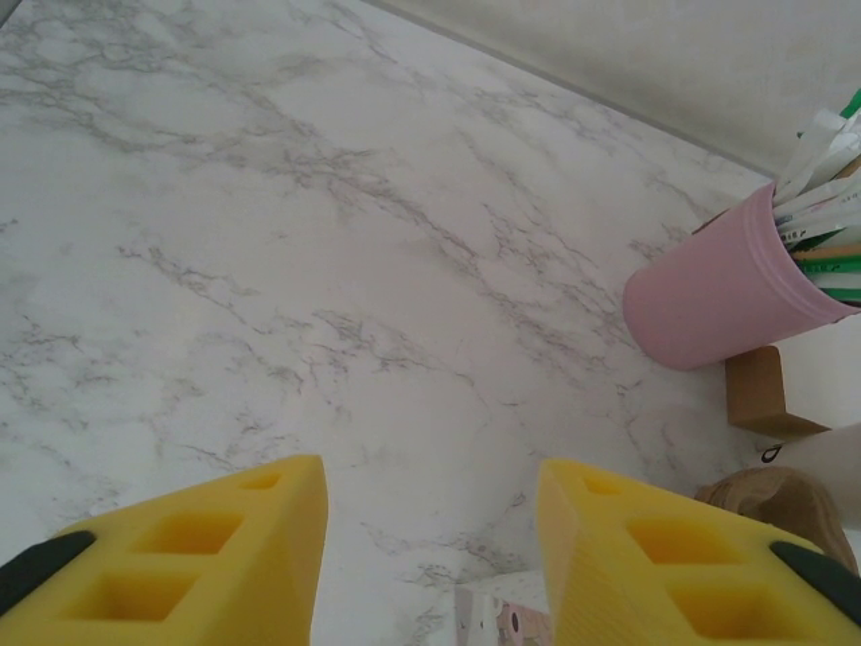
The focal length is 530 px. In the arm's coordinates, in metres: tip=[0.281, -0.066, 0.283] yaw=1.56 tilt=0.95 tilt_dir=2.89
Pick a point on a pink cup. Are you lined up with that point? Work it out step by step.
Pink cup: at (728, 295)
Spot straight below the gripper: (295, 524)
Gap right in the image: about 0.280 m
Gap up in the image: about 0.161 m
Image right, in the arm's axes = (cos(yaw), sin(yaw)) = (cos(1.56), sin(1.56)) = (0.011, 1.000)
Image up, in the arm's axes = (-sin(yaw), cos(yaw)) = (-1.000, 0.011)
Move = gap right * image right + gap up * image up = 0.280 * (0.011, 1.000) + 0.161 * (-1.000, 0.011) = (-0.158, 0.282) m
Target = tip + move = (0.281, -0.066) + (-0.158, 0.282) = (0.123, 0.216) m
Distance to move = sqrt((-0.158)^2 + 0.282^2) = 0.323 m
Lined up (within 0.02 m)? 0.323 >= 0.02, so no
